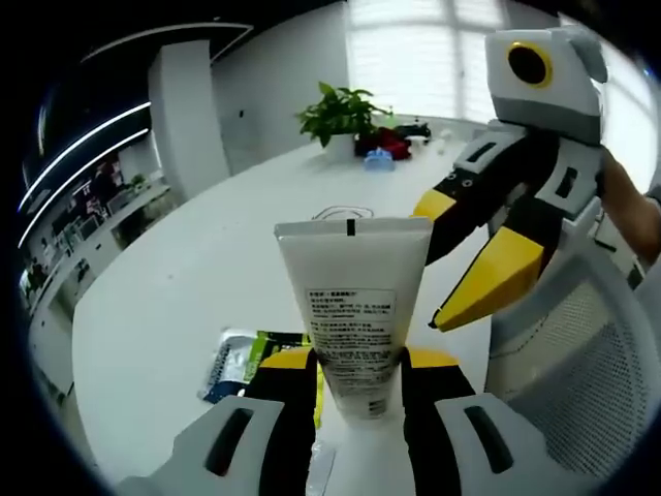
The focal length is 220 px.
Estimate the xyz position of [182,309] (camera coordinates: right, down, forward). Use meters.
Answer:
(-0.302, 0.097, 0.294)

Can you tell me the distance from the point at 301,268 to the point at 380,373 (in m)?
0.071

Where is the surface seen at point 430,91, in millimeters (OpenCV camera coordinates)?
(764, -1603, 1606)

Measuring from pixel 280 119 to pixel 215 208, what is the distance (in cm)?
220.5

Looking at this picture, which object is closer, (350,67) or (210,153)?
(350,67)

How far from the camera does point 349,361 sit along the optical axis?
0.095m

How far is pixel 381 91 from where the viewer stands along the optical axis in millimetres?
1758

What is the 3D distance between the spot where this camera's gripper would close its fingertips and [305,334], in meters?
0.150

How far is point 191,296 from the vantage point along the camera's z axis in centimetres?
32.0

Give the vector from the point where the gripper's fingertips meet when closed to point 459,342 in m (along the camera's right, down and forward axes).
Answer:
(0.131, 0.054, 0.101)

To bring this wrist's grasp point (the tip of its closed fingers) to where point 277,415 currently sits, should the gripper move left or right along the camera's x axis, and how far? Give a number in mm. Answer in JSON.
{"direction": "left", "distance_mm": 21}

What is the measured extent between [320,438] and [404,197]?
53.6cm

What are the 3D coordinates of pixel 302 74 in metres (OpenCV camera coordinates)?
(-0.572, -2.051, 1.820)

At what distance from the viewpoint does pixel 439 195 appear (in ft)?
0.331

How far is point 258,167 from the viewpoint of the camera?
106.1cm

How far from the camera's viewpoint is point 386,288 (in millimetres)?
74

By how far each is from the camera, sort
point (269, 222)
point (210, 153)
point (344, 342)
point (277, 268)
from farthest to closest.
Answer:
point (210, 153)
point (269, 222)
point (277, 268)
point (344, 342)

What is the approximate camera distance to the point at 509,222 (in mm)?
69

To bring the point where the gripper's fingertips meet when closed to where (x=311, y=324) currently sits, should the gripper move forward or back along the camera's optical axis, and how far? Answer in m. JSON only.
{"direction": "back", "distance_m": 0.039}

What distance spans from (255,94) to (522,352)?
3.212 m

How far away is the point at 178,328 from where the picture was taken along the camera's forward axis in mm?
262

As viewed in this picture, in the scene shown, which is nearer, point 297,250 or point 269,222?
point 297,250

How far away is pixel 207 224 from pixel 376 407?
65.2 centimetres

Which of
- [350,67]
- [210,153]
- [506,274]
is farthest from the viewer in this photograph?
[210,153]

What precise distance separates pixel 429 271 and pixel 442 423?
29.8cm

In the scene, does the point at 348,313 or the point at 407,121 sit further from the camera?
the point at 407,121

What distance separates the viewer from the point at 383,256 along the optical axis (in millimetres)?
67
